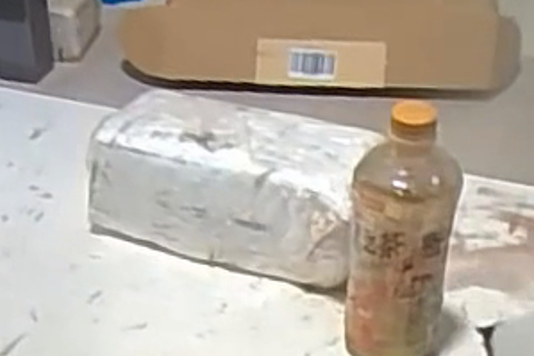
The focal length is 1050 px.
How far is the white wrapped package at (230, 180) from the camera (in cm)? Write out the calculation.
Opposite edges: (88, 154), (349, 212)
True size ≈ 22.8 cm
Size in the image = √((349 − 88)² + (212 − 154)²) = 267 px
Distance from the camera = focal length × true size / size in the image = 1050 × 22.8 / 267 = 89.7 cm
